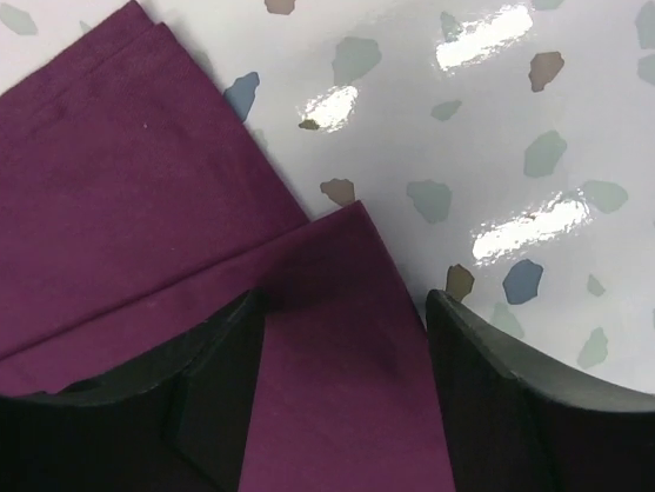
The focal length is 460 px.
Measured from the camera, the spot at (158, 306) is 0.16m away.
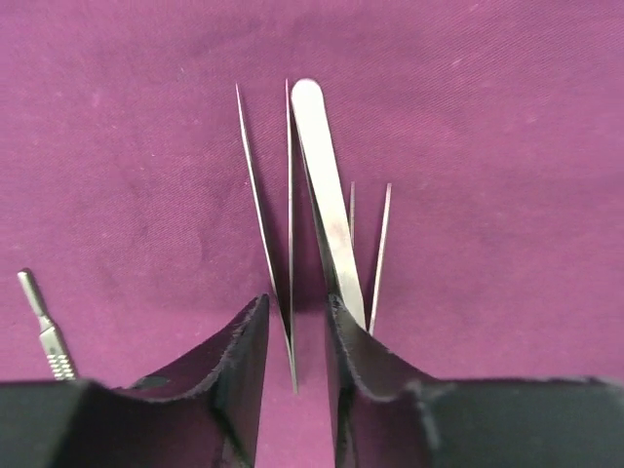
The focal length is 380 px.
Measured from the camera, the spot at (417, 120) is 0.12m away.
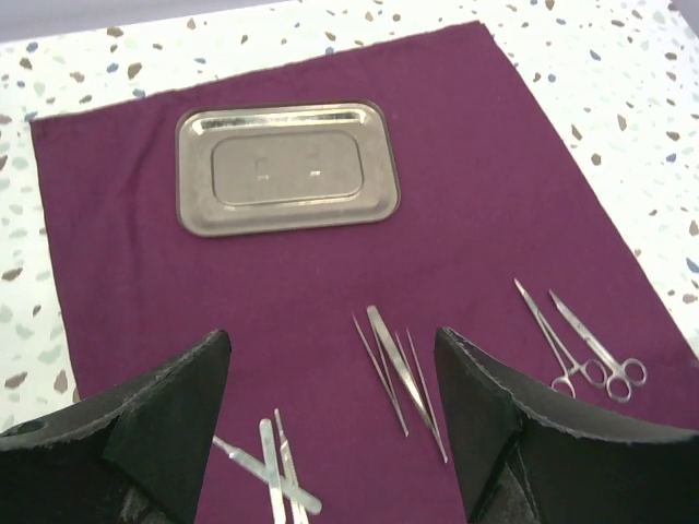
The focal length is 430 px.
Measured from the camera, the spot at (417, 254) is 0.47m away.
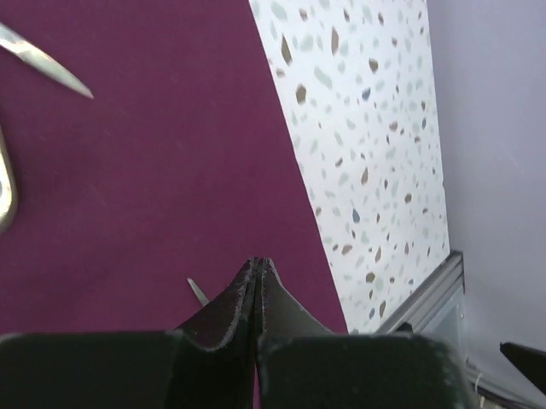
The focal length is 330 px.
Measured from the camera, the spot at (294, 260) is 0.37m away.
